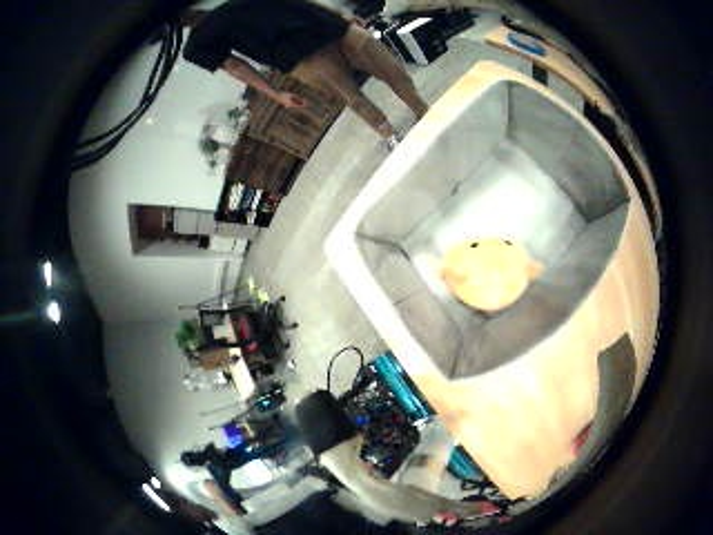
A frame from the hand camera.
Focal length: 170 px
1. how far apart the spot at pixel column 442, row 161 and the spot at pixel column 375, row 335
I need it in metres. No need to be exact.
They're about 1.32 metres apart.
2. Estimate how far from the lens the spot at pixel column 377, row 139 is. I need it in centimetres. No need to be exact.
It's 125 centimetres away.
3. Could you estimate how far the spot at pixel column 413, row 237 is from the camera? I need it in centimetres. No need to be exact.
Maybe 32 centimetres.
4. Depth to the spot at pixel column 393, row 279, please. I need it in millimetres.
233 millimetres from the camera.
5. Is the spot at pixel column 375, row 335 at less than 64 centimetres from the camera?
No.
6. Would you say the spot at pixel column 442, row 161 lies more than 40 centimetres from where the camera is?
No.
